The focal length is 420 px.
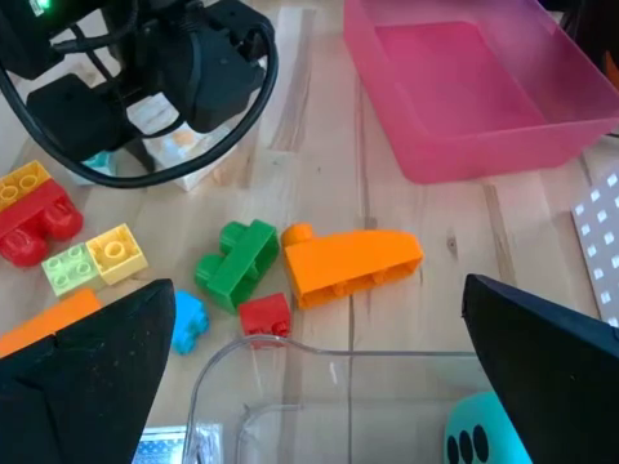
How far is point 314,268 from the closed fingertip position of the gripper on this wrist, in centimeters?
18.4

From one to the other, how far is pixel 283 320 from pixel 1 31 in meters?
0.21

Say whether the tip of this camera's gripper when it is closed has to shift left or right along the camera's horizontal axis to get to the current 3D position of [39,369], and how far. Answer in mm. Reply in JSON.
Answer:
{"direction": "left", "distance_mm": 46}

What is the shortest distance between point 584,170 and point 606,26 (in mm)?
133

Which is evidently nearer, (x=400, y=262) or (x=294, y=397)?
(x=294, y=397)

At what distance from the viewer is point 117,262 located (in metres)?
0.29

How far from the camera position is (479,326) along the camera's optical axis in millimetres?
102

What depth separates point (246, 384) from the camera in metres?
0.28

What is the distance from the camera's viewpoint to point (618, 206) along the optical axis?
0.32m

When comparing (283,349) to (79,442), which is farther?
(283,349)

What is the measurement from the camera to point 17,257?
0.961ft

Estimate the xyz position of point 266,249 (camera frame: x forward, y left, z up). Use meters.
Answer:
(0.307, 0.032, -0.013)

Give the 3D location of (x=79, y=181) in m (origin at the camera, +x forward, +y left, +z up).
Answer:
(0.346, 0.195, 0.043)

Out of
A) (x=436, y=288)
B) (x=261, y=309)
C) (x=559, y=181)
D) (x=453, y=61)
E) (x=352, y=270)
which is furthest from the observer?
(x=453, y=61)

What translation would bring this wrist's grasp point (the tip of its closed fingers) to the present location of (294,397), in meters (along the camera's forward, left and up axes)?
(0.168, 0.015, -0.091)

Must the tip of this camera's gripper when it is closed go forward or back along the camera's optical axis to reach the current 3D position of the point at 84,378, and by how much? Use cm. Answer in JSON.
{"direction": "back", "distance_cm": 4.4}

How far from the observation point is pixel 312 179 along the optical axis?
0.37m

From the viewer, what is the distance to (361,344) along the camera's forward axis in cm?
30.0

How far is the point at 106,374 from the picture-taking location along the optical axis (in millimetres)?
72

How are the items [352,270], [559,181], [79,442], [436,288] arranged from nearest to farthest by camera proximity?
[79,442]
[352,270]
[436,288]
[559,181]

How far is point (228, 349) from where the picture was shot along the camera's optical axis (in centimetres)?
28.7

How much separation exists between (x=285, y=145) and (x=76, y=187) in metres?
0.19

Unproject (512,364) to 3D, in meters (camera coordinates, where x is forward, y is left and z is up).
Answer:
(0.090, -0.043, -0.028)

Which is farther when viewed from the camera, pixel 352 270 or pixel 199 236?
pixel 199 236

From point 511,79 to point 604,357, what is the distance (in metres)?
0.47
